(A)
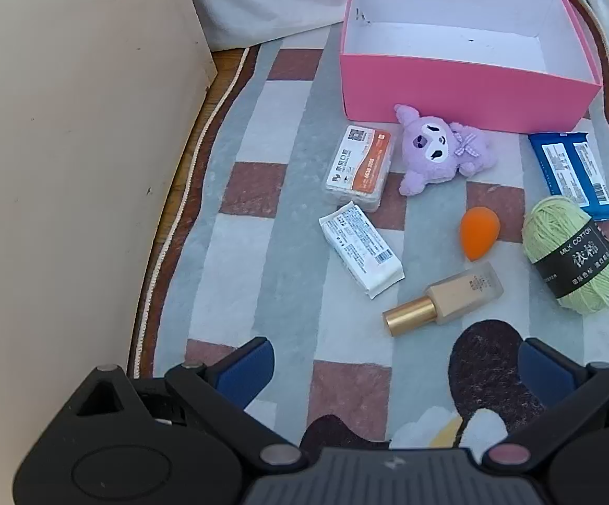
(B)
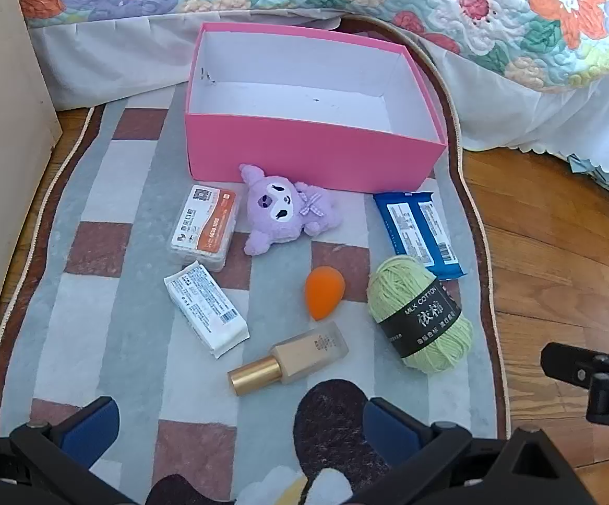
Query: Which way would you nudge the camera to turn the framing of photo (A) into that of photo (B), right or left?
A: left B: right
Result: B: right
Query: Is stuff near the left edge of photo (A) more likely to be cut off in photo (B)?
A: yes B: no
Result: A: yes
